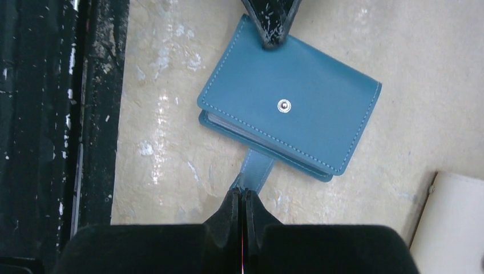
Query: What's the grasp width for the card holder? [cm] Just the number.
Result: 10.7
Query: Please tell me the depth of the card holder as seen from the camera. [cm] Just the number.
Result: 16.4
